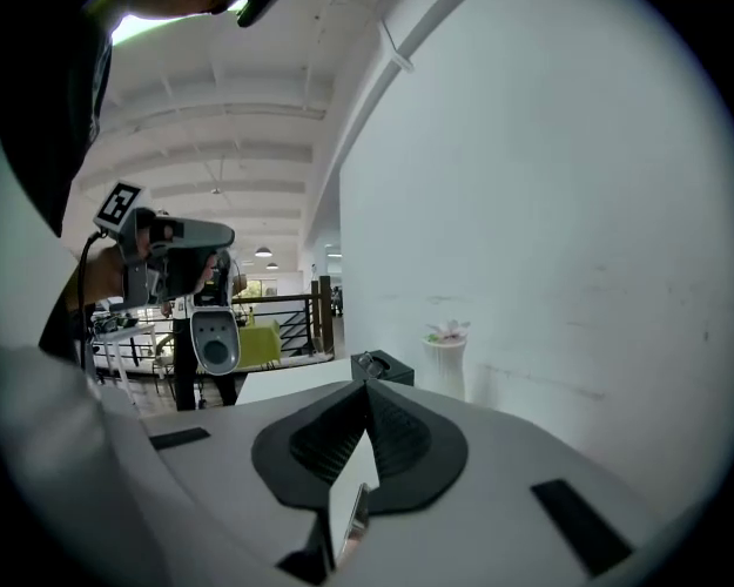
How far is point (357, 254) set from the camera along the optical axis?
3.538 ft

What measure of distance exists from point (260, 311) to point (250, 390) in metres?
1.89

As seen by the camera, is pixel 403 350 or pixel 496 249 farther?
pixel 403 350

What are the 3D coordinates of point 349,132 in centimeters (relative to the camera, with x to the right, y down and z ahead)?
(-11.7, -107.8, 93.6)

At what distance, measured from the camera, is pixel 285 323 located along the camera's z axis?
7.669 ft

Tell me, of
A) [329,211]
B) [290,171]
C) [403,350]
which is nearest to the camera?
[403,350]

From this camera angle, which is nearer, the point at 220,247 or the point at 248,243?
the point at 220,247

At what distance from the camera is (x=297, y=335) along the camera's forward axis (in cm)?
248.7

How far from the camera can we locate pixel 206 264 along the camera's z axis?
18.6 cm

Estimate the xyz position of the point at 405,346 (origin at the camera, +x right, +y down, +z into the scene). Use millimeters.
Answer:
(149, 206, 658)

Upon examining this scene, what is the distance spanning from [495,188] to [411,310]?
1.468 ft

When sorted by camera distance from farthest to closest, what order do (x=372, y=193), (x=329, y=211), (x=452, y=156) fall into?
(x=329, y=211) → (x=372, y=193) → (x=452, y=156)

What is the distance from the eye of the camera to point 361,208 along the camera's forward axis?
1.00 metres

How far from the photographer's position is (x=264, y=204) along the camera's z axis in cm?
389.1

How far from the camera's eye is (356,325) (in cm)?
116.5

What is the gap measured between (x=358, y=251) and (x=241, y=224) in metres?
4.89

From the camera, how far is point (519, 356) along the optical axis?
285 mm

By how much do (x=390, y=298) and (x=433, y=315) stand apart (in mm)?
257

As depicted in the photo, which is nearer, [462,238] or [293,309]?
[462,238]

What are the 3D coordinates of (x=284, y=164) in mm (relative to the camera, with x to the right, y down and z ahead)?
(-1526, -2393, 2690)

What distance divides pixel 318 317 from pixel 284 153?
2816 mm

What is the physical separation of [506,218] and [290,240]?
17.101 ft

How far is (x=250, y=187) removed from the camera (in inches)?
122.77
